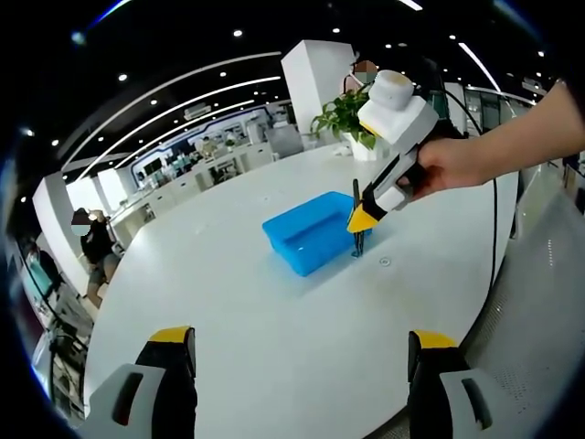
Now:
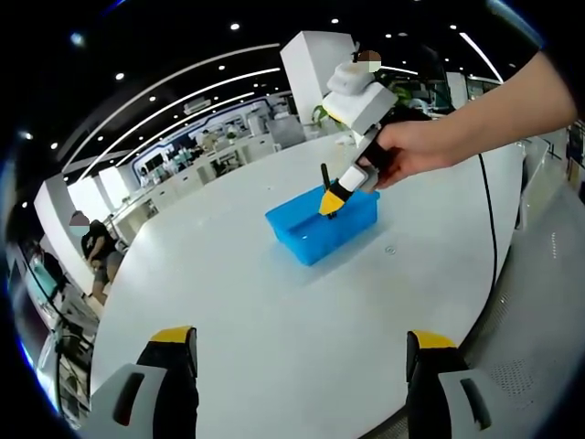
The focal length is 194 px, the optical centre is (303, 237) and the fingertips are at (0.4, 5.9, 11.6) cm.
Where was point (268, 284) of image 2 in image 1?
[264, 293]
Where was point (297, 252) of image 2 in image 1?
[293, 263]
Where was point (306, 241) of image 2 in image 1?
[302, 253]
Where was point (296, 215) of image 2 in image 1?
[293, 226]
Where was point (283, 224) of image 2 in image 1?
[280, 235]
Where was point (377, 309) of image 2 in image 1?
[372, 318]
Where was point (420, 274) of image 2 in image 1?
[414, 285]
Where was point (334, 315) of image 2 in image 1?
[329, 323]
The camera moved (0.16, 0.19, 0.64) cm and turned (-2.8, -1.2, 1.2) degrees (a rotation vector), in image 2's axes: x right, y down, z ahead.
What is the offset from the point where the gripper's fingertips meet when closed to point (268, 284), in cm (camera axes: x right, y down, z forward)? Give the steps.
In image 1: (264, 293)
Lens distortion: small
Corrected for the turn = (264, 293) rotated by (2.8, 1.2, -1.2) degrees = (270, 283)
Parallax in x = 270 − 268 = 2 px, too small to triangulate
Estimated depth ≈ 28.1 cm
Right of the camera ≈ -5.2 cm
Down from the camera ≈ 7.2 cm
Offset = (right, down, depth) − fingertips = (-5.2, 7.2, 28.1) − (0.4, 5.9, 11.6) = (-5.6, 1.3, 16.5) cm
Between the fingers? no
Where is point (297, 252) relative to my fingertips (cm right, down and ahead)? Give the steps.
In image 1: (293, 263)
Lens distortion: small
Corrected for the turn = (293, 263) rotated by (2.8, 1.2, -1.2) degrees = (298, 254)
Parallax in y = 254 − 252 = 2 px, too small to triangulate
Estimated depth ≈ 28.4 cm
Right of the camera = (x − centre x) × depth ÷ focal length = (297 − 303) × 28.4 ÷ 194 = -0.9 cm
Down from the camera = (y − centre y) × depth ÷ focal length = (252 − 237) × 28.4 ÷ 194 = 2.2 cm
Offset = (right, down, depth) − fingertips = (-0.9, 2.2, 28.4) − (0.4, 5.9, 11.6) = (-1.3, -3.7, 16.8) cm
Between the fingers? no
